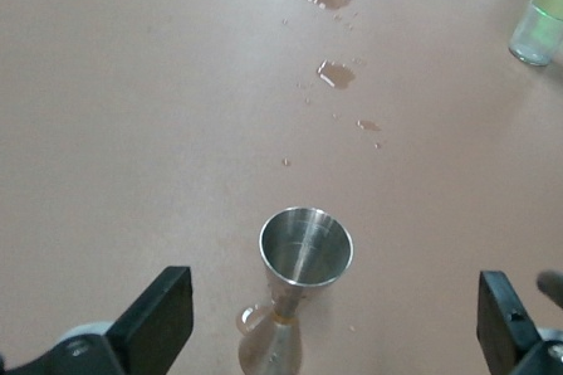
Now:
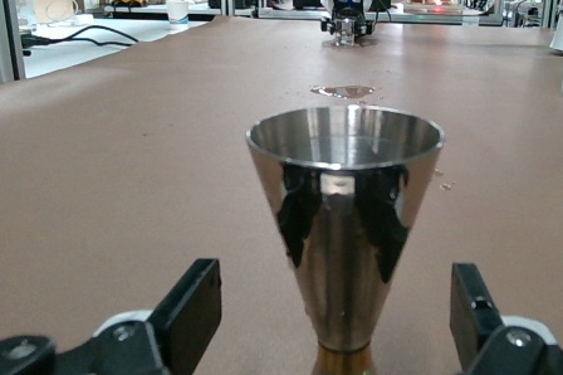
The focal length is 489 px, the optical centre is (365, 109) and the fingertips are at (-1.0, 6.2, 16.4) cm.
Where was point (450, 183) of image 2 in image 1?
[382, 140]
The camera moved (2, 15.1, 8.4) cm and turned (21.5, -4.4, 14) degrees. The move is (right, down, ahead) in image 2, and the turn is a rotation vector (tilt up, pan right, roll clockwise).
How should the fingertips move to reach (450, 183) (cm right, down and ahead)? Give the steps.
Match in image 1: (382, 140)
Lens distortion: small
Corrected for the turn = (382, 140) rotated by (-21.5, 4.4, -14) degrees = (455, 326)
Parallax in y = 326 - 183 = 143 px
Pixels from centre = 326 - 109 = 217 px
Depth = (focal length · move down - pixels from centre · move ahead) / parallax = (489 · 15.1 - 217 · 8.4) / 143 = (7383.9 - 1822.8) / 143 = 5561.1 / 143 = 38.9 cm
Right of the camera = (x - centre x) · depth / focal length = (450 - 365) · 38.9 / 489 = 6.8 cm
Down from the camera = (y - centre y) · depth / focal length = (183 - 109) · 38.9 / 489 = 5.9 cm
From the fingertips = (right, down, depth) - fingertips = (6.8, 5.9, 38.9) - (-1.0, 6.2, 16.4) = (7.8, -0.3, 22.5) cm
Would the fingertips close on that exact spot? no
